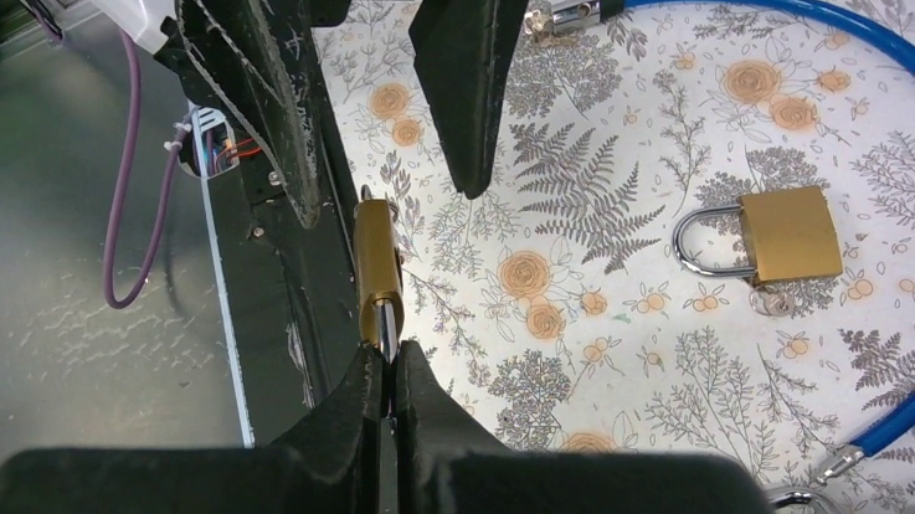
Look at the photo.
The breadth of the small brass padlock at 785,215 is about 6.6 centimetres.
The small brass padlock at 785,215 is at a depth of 37.5 centimetres.
